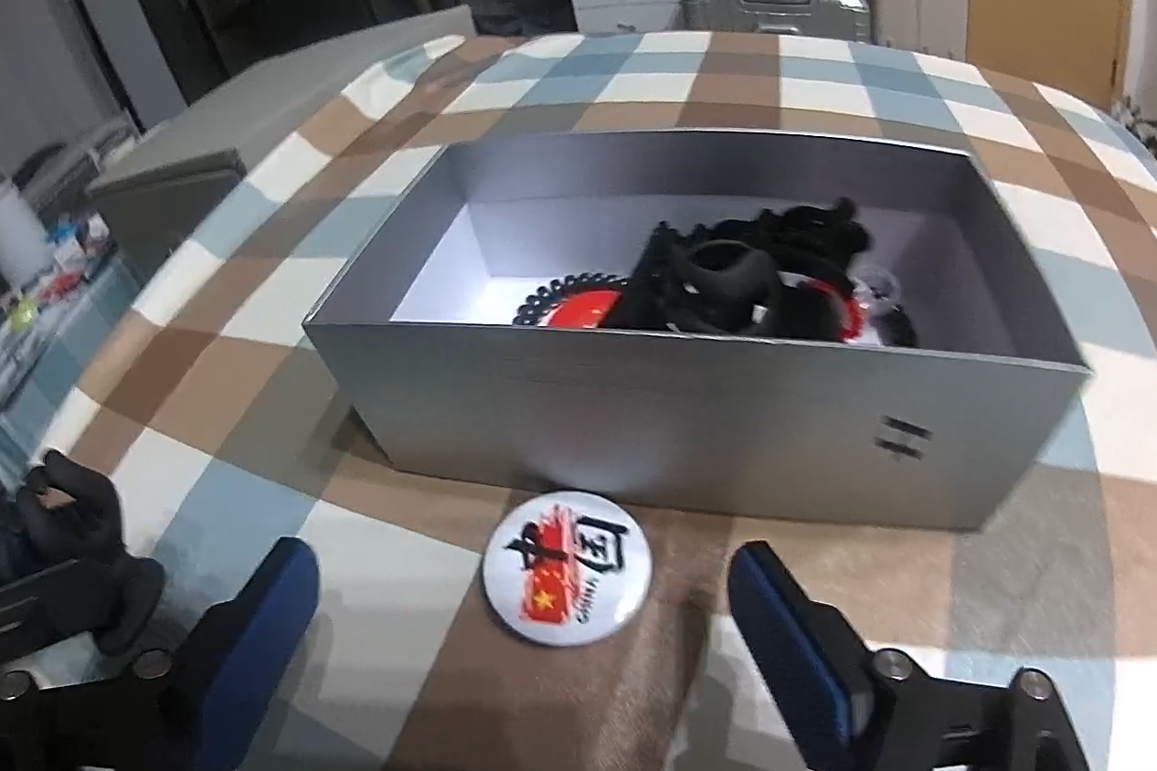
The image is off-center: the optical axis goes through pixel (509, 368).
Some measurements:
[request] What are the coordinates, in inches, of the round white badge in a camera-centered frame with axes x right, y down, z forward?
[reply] (0.4, 1.7, 5.3)
